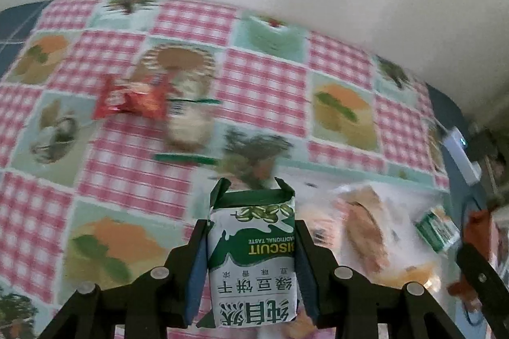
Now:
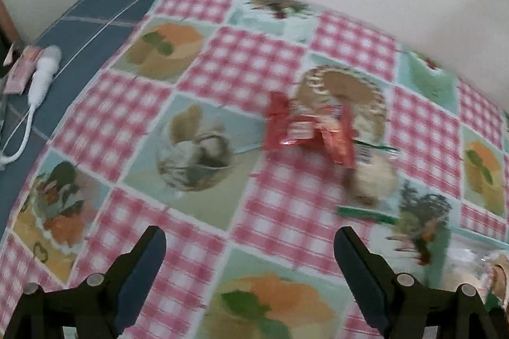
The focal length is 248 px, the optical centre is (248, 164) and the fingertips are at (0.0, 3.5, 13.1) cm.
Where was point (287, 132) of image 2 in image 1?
[104, 101]
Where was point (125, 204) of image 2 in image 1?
[11, 182]
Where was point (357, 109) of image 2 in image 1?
[184, 74]
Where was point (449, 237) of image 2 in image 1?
[276, 170]
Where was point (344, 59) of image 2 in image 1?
[180, 36]
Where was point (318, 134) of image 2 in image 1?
[128, 98]
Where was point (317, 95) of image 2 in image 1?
[148, 70]
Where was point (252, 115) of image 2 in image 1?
[94, 97]
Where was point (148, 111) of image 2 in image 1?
[26, 109]
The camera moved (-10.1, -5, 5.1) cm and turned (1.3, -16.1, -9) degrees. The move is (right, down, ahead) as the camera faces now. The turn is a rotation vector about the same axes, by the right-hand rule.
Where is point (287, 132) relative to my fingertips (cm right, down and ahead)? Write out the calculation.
In image 1: (104, 101)
Lens distortion: too large to triangulate
Estimated depth ≈ 20.2 cm
Right of the camera = (x - centre x) · depth / focal length = (287 - 248) · 20.2 / 248 = 3.2 cm
Down from the camera = (y - centre y) · depth / focal length = (132 - 164) · 20.2 / 248 = -2.6 cm
From the fingertips = (right, down, depth) - fingertips = (3.2, -2.6, 20.2) - (0.0, 3.5, 13.1) = (3.2, -6.1, 7.1) cm
Between the fingers? no
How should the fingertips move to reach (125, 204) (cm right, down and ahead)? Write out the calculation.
In image 1: (11, 182)
Lens distortion: too large to triangulate
Estimated depth ≈ 20.8 cm
Right of the camera ≈ -11.4 cm
Down from the camera ≈ 3.8 cm
From the fingertips = (right, down, depth) - fingertips = (-11.4, 3.8, 20.8) - (0.0, 3.5, 13.1) = (-11.4, 0.3, 7.7) cm
Between the fingers? no
